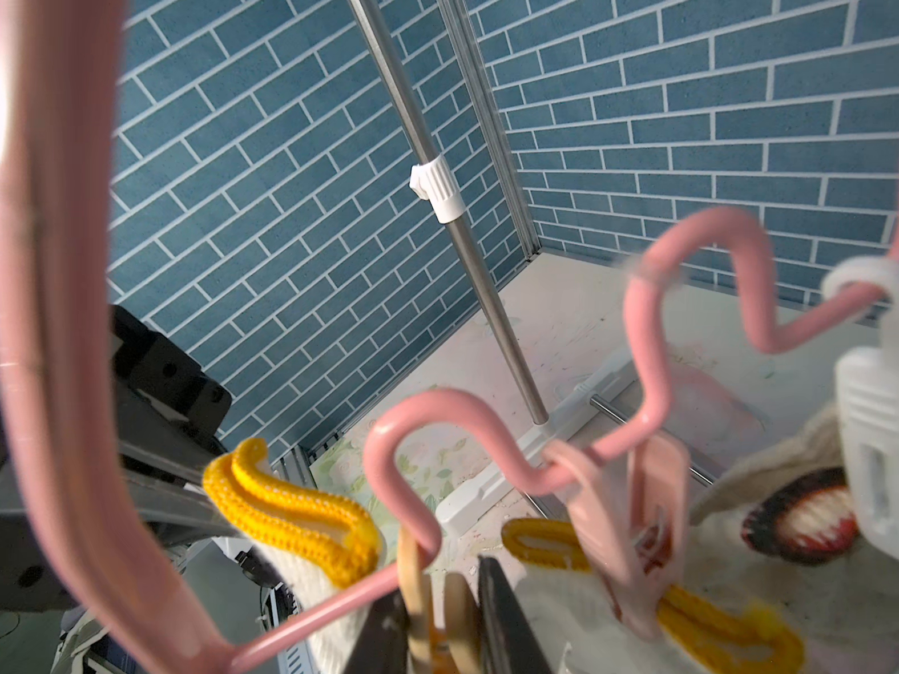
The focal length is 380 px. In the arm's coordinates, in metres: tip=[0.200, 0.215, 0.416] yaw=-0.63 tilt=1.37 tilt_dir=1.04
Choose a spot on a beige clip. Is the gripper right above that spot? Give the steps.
Beige clip: pixel (411, 569)
Going straight down, the gripper lands at: (436, 574)
Error right in the picture ≈ 0.003 m
Error up in the picture ≈ -0.007 m
Picture right, in the arm's axes = (cos(yaw), sin(yaw)) = (cos(-0.63), sin(-0.63)) = (0.808, -0.589)
Picture up, in the arm's axes = (-sin(yaw), cos(yaw)) = (0.589, 0.808)
Move = error right × picture right + error up × picture up = 0.003 × (0.808, -0.589) + (-0.007) × (0.589, 0.808) = (-0.002, -0.007) m
Target = tip + move = (0.200, 0.215) + (-0.002, -0.007) = (0.198, 0.208) m
Length of the move = √((-0.002)² + (-0.007)²) = 0.007 m
Lined up (within 0.02 m)? 0.007 < 0.02, so yes
